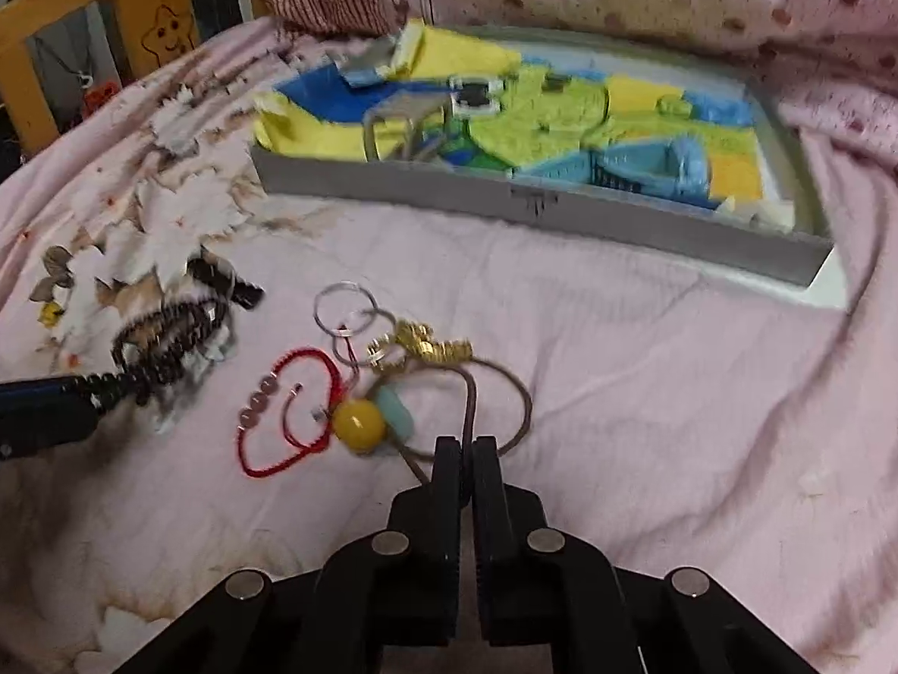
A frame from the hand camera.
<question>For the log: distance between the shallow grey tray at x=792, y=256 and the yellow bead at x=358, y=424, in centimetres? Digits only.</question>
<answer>22.0</answer>
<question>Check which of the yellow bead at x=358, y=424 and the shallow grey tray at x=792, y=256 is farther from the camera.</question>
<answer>shallow grey tray</answer>
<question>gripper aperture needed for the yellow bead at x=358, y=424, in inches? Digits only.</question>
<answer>0.8</answer>
